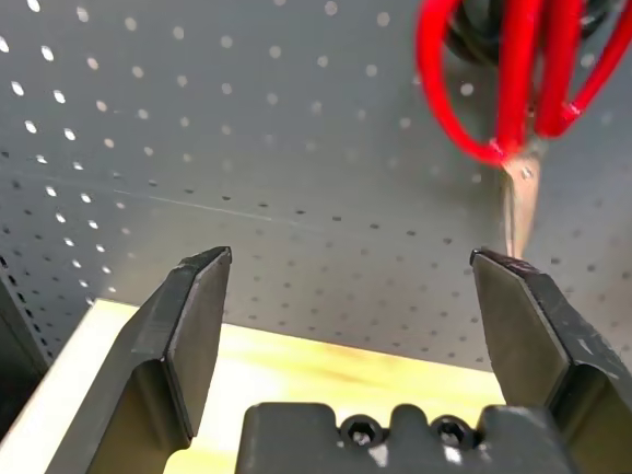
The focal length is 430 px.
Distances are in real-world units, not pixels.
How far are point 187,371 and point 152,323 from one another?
1.2 centimetres

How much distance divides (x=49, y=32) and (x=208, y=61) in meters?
0.082

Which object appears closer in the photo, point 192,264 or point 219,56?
point 192,264

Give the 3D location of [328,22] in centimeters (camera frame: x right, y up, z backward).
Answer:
(0.6, 10.0, -20.0)

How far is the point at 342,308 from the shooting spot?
334mm

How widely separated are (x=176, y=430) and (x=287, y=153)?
0.183m

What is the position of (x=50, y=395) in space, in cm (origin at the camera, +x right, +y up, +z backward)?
(-18.9, -11.3, -30.4)

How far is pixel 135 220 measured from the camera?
0.299 metres

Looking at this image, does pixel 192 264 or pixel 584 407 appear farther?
pixel 192 264

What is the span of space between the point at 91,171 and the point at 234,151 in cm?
9.9

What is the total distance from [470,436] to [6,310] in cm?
72.5

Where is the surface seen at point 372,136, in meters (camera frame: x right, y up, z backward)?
(0.031, 0.055, -0.236)

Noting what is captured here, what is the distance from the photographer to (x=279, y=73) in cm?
21.9

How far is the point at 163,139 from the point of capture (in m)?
0.254

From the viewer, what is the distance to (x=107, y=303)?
363mm

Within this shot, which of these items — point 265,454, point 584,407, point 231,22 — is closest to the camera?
point 265,454

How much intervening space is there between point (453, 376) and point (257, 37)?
30.1 cm

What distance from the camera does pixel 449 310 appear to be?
32.2cm

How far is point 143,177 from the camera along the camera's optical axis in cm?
27.4

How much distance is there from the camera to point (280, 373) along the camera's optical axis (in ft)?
1.120

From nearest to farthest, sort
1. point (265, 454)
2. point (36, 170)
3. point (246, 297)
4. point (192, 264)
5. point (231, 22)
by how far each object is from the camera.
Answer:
point (265, 454)
point (192, 264)
point (231, 22)
point (36, 170)
point (246, 297)

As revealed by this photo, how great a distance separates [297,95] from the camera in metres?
0.226

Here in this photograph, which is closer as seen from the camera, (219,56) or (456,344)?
(219,56)
